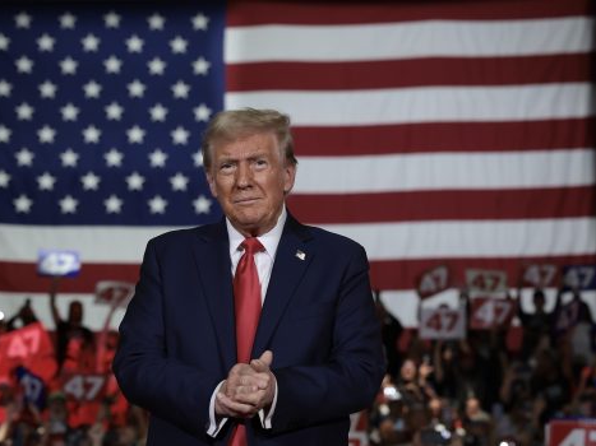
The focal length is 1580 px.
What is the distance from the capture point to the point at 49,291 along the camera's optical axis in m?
13.3

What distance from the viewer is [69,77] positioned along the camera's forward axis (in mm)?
13611

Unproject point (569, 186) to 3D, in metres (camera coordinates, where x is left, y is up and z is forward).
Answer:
(-2.25, 0.30, 13.14)

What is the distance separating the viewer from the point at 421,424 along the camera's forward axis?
29.6ft

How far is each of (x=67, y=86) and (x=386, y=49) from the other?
2.76 m

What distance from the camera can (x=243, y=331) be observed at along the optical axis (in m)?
2.48

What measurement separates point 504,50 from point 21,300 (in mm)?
4585

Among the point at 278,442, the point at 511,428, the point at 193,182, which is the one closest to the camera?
the point at 278,442

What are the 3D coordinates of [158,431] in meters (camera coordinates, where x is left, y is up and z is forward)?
(0.22, -0.33, 2.49)

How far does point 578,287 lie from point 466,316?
91 centimetres

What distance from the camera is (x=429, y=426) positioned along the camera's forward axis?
8782mm

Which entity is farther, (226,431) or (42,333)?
(42,333)

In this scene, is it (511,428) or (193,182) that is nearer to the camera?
(511,428)

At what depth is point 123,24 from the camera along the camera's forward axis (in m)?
13.7

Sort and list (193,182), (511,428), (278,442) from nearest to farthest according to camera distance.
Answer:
(278,442) < (511,428) < (193,182)

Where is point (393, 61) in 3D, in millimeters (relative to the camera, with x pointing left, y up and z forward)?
(-809, 1366, 13394)

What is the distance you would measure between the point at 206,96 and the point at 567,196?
125 inches

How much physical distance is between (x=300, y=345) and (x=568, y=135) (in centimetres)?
1097

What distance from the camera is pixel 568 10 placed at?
13.3 metres

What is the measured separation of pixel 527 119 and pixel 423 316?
2872mm

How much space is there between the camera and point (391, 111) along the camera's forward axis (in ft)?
43.7

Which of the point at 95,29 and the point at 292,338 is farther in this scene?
the point at 95,29

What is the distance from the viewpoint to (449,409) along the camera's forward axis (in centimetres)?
958
